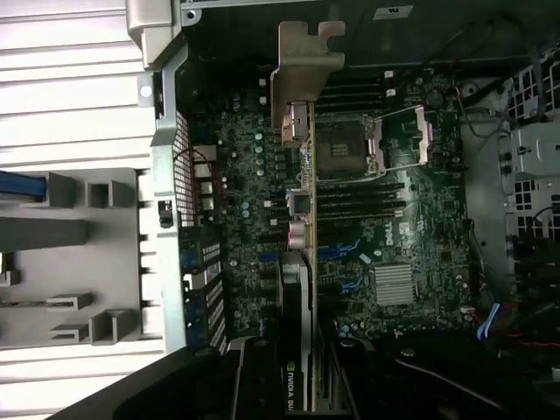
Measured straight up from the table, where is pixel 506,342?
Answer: Relative to the table, the height of pixel 506,342 is 5.5 cm.
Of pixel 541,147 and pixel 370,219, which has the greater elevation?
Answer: Of pixel 541,147 and pixel 370,219, pixel 541,147 is higher.
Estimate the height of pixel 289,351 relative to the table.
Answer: Relative to the table, the height of pixel 289,351 is 27.2 cm.
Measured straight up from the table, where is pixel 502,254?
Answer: Relative to the table, the height of pixel 502,254 is 0.0 cm.
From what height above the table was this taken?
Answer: The lens's height over the table is 41.1 cm.
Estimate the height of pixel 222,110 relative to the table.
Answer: Relative to the table, the height of pixel 222,110 is 1.8 cm.
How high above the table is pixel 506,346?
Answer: Measured up from the table, pixel 506,346 is at 5.5 cm.
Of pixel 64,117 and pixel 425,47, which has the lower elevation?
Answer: Of pixel 64,117 and pixel 425,47, pixel 64,117 is lower.
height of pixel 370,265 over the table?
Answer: Pixel 370,265 is 1.6 cm above the table.
